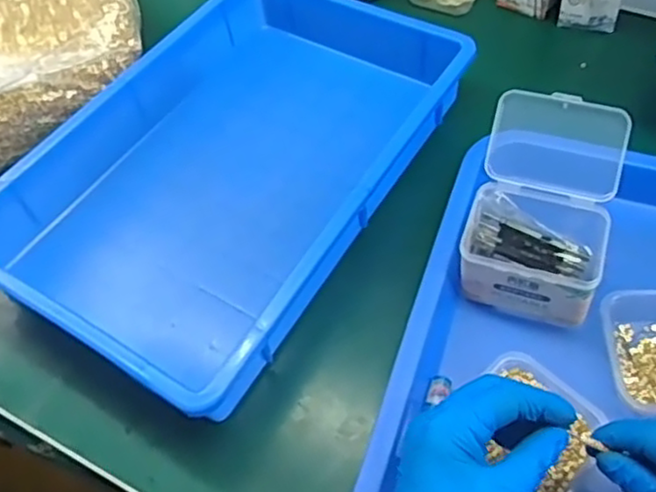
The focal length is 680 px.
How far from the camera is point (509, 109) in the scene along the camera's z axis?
1.582 ft

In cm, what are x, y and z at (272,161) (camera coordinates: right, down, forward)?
(-4.5, -7.3, 57.4)

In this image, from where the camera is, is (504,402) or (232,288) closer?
(504,402)

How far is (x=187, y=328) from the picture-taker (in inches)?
19.87

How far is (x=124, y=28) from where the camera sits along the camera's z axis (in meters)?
0.587

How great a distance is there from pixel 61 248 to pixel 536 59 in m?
0.485

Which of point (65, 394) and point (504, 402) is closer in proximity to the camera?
point (504, 402)

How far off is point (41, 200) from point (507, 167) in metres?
0.361

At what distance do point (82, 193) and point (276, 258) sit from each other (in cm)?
17.5

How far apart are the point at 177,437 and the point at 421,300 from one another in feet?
0.592

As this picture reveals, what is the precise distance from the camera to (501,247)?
0.479 meters

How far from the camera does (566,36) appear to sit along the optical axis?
65.2 cm

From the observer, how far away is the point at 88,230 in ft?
1.809

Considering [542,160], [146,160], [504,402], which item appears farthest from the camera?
[146,160]

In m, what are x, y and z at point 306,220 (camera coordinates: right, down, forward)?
(-0.015, -0.022, 0.529)

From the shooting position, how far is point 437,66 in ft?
1.906

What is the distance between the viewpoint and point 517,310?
0.475 m

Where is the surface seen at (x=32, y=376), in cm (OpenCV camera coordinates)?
(-19.8, 8.6, 49.1)

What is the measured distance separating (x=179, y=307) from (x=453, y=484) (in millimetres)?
263

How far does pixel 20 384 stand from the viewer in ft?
1.605

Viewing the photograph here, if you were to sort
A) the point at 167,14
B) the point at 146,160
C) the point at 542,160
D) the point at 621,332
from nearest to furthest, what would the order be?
the point at 621,332
the point at 542,160
the point at 146,160
the point at 167,14

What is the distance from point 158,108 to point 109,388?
0.801 feet
